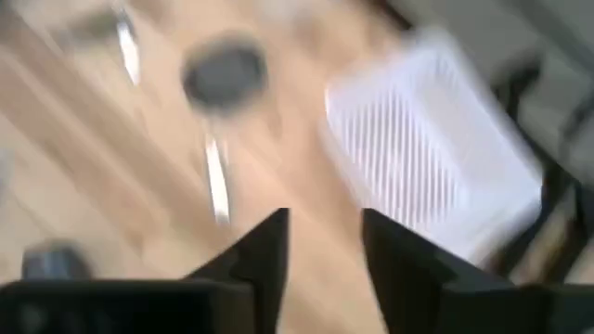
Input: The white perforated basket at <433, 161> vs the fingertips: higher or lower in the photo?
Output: Higher
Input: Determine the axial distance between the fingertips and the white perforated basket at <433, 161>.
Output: 233mm
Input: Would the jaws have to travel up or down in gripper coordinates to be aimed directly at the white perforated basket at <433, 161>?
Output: Down
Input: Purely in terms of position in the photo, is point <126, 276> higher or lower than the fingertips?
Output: Lower
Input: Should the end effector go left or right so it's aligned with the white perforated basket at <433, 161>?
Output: Right
